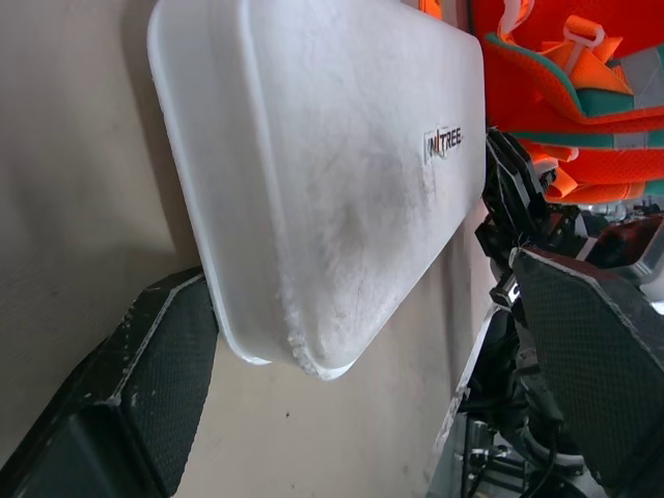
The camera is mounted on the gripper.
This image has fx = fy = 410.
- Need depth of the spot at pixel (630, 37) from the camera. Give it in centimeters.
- Depth: 24.9 cm.
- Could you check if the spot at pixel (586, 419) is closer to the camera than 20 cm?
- yes
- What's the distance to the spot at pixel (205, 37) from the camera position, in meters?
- Close to 0.067 m.
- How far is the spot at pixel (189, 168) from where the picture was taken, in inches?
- The depth is 3.0 in.
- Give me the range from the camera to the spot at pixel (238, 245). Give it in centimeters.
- 7.7 cm, roughly.
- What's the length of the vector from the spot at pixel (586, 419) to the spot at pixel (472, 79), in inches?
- They're about 6.2 in apart.
